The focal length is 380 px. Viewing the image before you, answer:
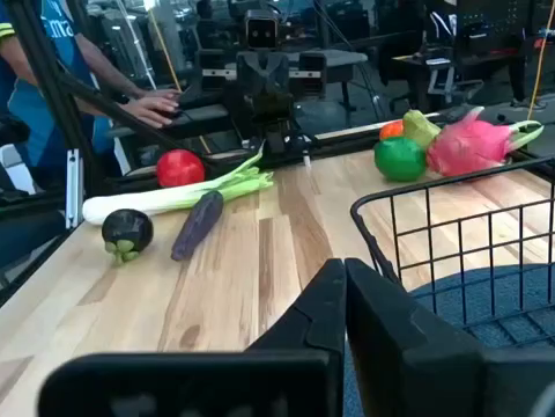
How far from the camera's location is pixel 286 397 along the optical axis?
0.116 ft

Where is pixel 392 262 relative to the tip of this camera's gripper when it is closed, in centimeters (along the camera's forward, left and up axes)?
(28.8, -10.4, -4.0)

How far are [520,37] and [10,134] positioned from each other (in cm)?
252.9

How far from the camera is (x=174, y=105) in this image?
3.692 feet

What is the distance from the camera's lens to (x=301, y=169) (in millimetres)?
700

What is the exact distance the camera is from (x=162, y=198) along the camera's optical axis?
630mm

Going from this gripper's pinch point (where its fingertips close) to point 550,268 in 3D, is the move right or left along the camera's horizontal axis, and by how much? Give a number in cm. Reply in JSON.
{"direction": "right", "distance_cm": 22.2}

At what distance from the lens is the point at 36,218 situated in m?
0.796

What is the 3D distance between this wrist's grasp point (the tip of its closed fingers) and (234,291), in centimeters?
31.6

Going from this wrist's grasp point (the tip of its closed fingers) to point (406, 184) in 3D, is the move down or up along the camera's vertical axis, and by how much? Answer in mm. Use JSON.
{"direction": "up", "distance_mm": 55}

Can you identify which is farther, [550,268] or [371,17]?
[371,17]

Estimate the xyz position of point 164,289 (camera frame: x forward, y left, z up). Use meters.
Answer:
(0.441, 0.127, -0.092)

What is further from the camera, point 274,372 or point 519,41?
point 519,41

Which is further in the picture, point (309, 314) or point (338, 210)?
point (338, 210)

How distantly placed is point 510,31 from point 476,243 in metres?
2.308

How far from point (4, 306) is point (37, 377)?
0.547 ft

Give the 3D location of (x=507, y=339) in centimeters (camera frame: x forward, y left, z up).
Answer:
(27.6, -18.0, -10.3)

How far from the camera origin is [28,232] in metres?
0.739

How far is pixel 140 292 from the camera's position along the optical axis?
0.443m

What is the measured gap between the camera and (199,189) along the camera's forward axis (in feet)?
2.077

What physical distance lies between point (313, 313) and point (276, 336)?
0.011 meters

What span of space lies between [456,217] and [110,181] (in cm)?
64.5

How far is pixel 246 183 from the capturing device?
0.620 meters

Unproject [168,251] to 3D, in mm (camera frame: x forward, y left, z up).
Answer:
(518, 145, -58)

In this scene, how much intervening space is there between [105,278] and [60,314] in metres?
0.064

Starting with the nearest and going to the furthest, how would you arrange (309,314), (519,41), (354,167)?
(309,314) < (354,167) < (519,41)

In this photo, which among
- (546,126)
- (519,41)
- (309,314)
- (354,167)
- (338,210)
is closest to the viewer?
(309,314)
